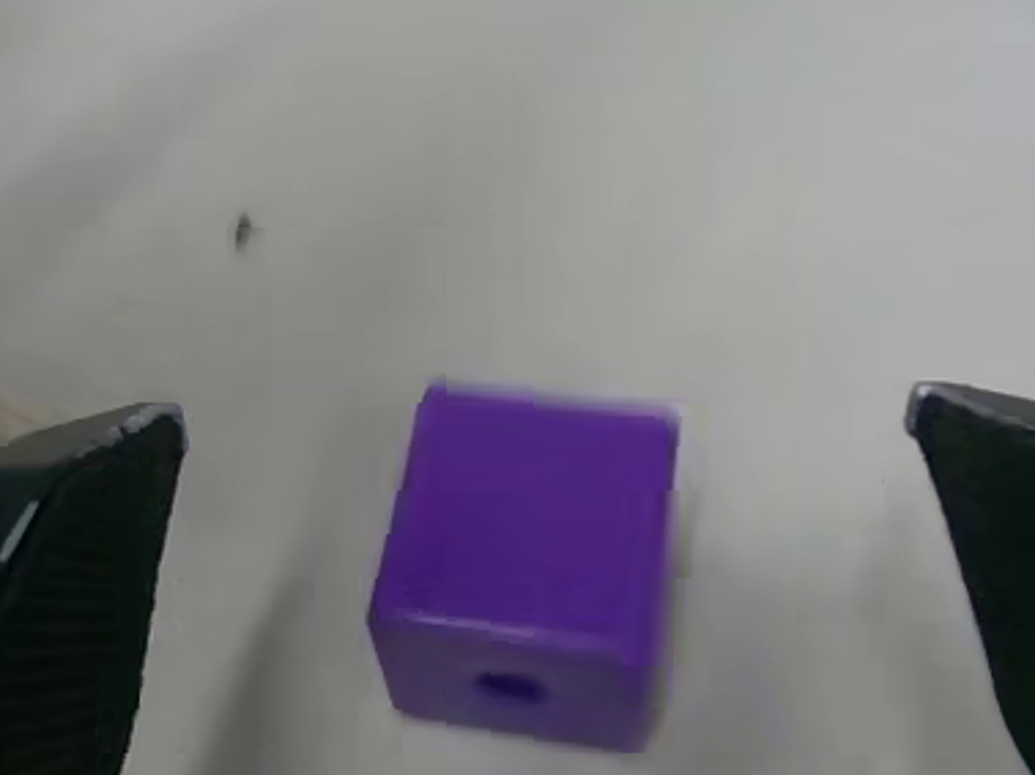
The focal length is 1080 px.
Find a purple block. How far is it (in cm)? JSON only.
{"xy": [524, 560], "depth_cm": 10.4}
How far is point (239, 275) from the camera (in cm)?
16.7
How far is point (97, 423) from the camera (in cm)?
9.5
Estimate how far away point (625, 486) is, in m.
0.11
